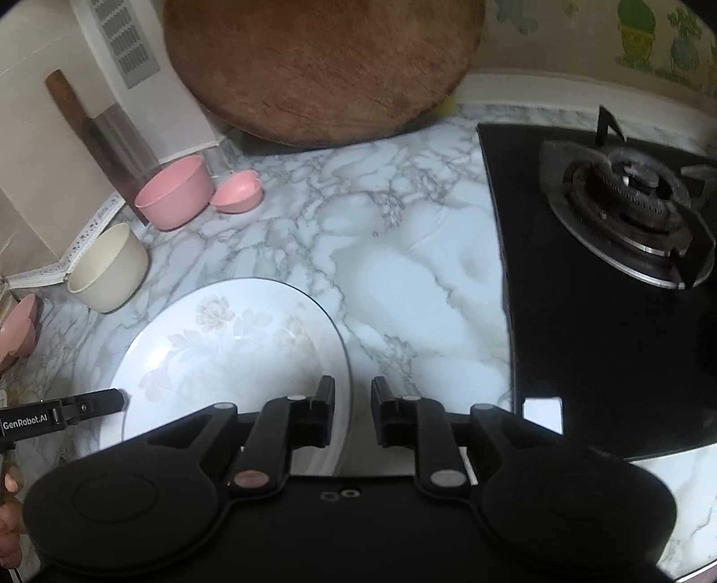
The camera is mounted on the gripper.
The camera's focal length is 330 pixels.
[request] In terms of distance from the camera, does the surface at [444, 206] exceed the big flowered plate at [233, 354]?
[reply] yes
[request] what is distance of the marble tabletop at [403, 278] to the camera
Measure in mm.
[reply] 251
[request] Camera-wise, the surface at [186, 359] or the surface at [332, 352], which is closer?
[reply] surface at [332, 352]
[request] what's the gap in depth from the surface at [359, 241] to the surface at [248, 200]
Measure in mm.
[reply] 66
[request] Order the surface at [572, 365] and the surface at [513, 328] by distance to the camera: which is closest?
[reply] surface at [572, 365]
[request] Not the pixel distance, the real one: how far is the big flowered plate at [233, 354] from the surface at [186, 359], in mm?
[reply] 42
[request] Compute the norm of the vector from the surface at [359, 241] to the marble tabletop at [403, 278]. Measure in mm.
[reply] 61
